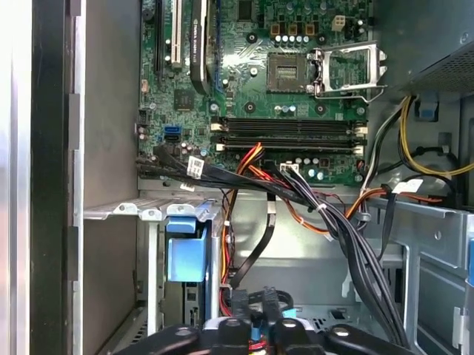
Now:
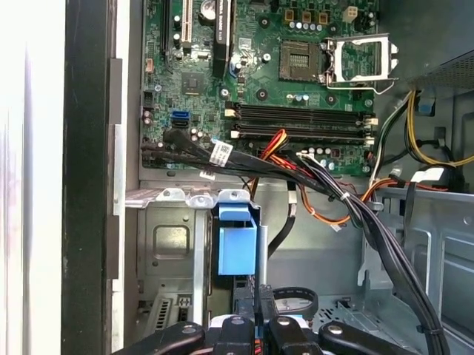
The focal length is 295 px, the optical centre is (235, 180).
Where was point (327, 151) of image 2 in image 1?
[315, 161]
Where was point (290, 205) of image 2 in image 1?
[269, 215]
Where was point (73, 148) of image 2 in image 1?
[38, 170]
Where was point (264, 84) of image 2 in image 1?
[251, 97]
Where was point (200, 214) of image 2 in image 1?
[152, 225]
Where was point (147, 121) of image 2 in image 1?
[141, 137]
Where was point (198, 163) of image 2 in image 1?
[178, 176]
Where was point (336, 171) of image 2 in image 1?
[327, 180]
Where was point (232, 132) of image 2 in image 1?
[218, 145]
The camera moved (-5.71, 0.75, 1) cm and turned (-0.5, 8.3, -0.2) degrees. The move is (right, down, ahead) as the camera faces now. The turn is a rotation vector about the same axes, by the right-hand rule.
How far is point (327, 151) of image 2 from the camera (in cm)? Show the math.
Same point in image 1: (315, 161)
Lens distortion: small
Corrected for the turn = (315, 161) rotated by (0.5, -8.3, 0.2) degrees = (271, 159)
Disparity in x = 271 - 327 = -56 px
Pixels from centre = 271 - 235 = 36 px
Depth = (focal length * move right - pixels from centre * move ahead) / disparity = (295 * (-5.71) - 36 * 1) / (-56) = (-1684.45 - 36) / (-56) = -1720.45 / (-56) = 30.7 cm
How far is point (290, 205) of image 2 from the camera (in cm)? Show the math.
Same point in image 1: (269, 215)
Lens distortion: small
Corrected for the turn = (269, 215) rotated by (0.5, -8.3, 0.2) degrees = (226, 212)
Disparity in x = 226 - 290 = -64 px
Pixels from centre = 226 - 235 = -9 px
Depth = (focal length * move right - pixels from centre * move ahead) / disparity = (295 * (-5.71) - (-9) * 1) / (-64) = (-1684.45 - (-9)) / (-64) = -1675.45 / (-64) = 26.2 cm
